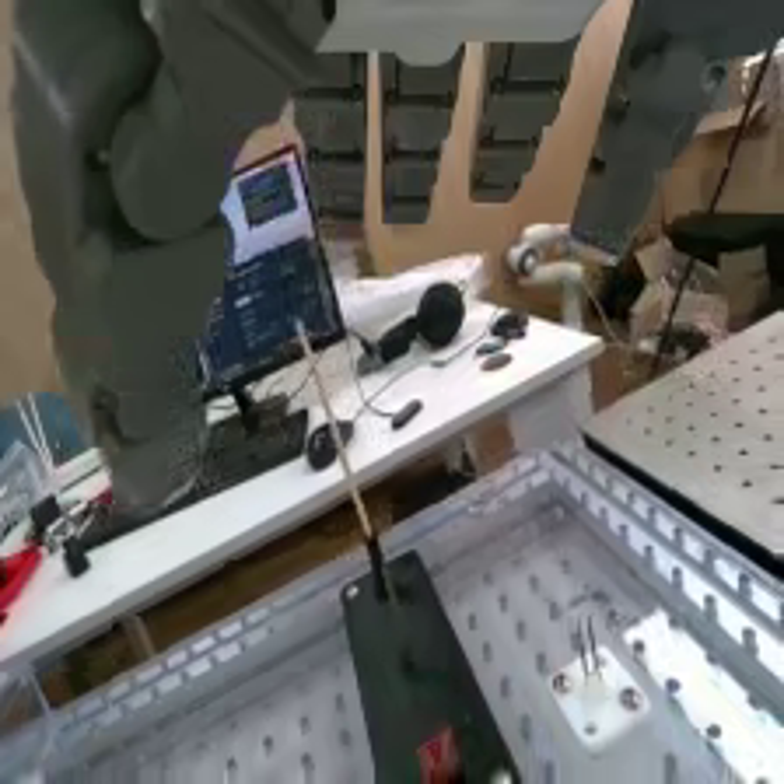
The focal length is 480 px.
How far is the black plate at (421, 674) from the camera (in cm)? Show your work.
Actual size: about 7.3 cm
Edges: (357, 688), (470, 665)
Size in the image = sqrt((470 - 357)^2 + (688 - 665)^2) = 115 px
Depth = focal length * actual size / size in the image = 480 * 7.3 / 115 = 30.5 cm
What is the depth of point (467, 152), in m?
2.568
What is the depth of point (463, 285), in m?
1.128
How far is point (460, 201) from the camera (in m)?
2.603
